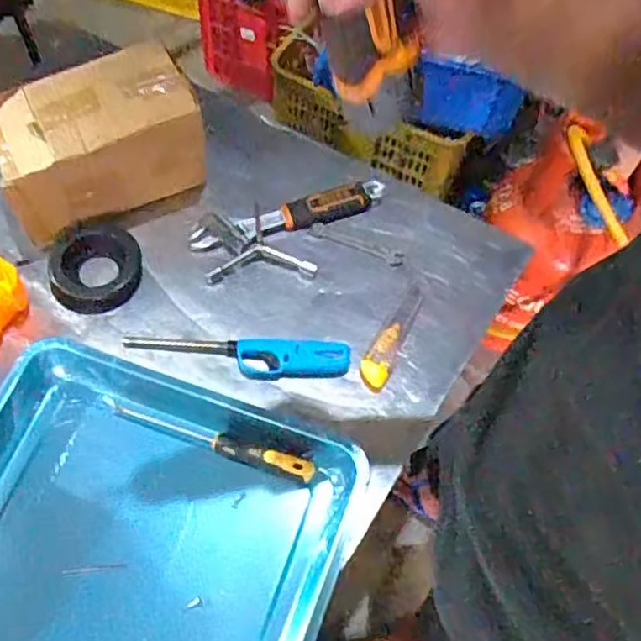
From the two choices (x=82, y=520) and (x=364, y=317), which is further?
(x=364, y=317)

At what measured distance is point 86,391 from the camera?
688 mm

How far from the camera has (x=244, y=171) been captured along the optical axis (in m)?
0.871

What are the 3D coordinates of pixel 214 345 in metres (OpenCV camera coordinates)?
(-0.125, 0.030, 0.751)

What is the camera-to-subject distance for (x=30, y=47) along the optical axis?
1.384 metres

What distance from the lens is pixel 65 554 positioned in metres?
0.616

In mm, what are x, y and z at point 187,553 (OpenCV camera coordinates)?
(-138, 242, 639)

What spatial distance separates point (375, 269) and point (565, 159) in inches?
21.69

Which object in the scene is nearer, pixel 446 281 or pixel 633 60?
pixel 633 60

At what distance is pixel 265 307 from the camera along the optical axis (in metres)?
0.779

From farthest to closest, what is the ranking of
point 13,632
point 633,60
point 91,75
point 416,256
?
point 416,256 → point 91,75 → point 13,632 → point 633,60

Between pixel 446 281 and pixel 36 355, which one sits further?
pixel 446 281

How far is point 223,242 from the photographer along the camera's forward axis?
814 millimetres

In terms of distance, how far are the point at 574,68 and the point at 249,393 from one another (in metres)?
0.439

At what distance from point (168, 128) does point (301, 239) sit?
204 millimetres

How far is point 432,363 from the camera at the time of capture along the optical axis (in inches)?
29.80

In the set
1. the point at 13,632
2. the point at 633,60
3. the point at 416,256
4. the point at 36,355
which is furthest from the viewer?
the point at 416,256

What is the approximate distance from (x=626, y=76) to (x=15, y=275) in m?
0.630

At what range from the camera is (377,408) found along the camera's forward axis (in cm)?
71.6

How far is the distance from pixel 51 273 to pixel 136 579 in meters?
0.375

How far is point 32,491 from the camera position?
2.106 feet

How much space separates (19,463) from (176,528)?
0.599 feet

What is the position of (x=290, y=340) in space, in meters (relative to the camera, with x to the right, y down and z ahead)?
(-0.036, 0.025, 0.741)
